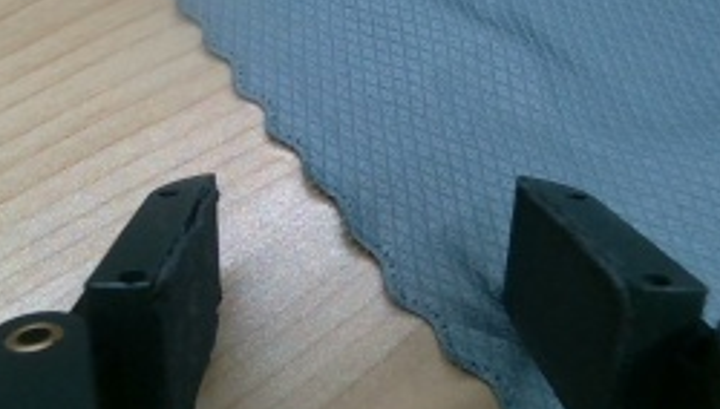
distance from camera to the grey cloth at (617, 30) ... 15 centimeters.
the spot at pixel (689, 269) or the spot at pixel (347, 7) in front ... The spot at pixel (689, 269).
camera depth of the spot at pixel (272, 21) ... 14 centimeters.
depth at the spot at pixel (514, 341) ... 11 centimeters.
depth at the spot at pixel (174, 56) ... 13 centimeters.
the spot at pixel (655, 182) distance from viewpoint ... 13 centimeters.
